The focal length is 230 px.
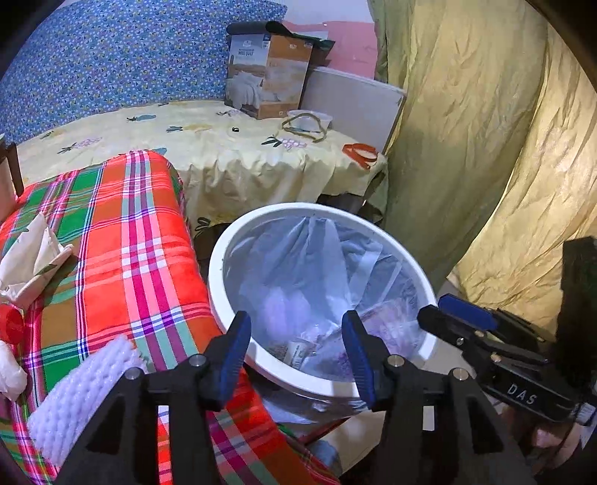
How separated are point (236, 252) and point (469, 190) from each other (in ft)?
2.763

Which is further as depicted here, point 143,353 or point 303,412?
point 303,412

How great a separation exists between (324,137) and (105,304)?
0.989 m

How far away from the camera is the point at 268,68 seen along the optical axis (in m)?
0.840

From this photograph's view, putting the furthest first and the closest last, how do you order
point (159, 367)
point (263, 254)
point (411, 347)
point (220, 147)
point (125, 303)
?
point (220, 147)
point (263, 254)
point (411, 347)
point (125, 303)
point (159, 367)

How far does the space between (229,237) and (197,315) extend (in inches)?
3.53

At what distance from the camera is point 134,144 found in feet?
1.739

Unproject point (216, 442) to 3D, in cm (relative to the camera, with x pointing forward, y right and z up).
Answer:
(9.6, -4.6, -10.8)

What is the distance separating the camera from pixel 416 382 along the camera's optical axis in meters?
0.062

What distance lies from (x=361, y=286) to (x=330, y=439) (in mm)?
486

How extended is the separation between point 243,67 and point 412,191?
42.79 inches

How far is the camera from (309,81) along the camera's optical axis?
1.071 metres

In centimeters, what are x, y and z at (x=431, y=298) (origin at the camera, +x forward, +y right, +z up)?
(22.2, 15.2, -4.6)

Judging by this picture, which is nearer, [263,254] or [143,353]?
[143,353]

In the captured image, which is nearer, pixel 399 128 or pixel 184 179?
pixel 184 179

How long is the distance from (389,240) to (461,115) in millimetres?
761

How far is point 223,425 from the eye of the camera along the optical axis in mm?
105

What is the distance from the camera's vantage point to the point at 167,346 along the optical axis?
130 millimetres

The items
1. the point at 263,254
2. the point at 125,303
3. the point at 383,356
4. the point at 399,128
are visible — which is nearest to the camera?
the point at 383,356

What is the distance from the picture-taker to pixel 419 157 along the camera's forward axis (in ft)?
2.520

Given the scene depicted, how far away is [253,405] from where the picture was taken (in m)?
0.123

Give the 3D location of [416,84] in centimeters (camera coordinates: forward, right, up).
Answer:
(63.5, 49.1, 70.2)

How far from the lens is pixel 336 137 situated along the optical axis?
37.74 inches
